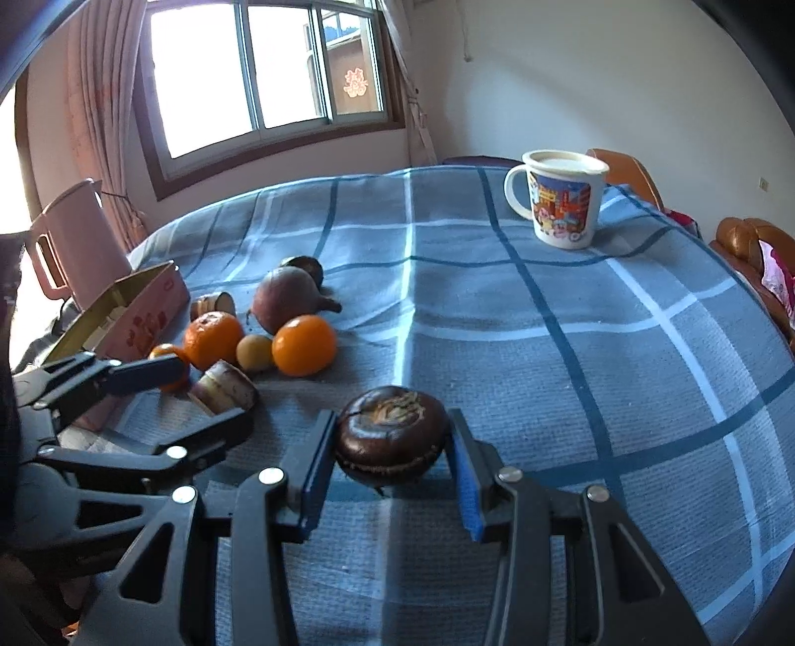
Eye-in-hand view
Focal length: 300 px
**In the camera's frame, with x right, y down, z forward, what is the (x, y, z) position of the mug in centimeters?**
17.4, -14.3, 24.9

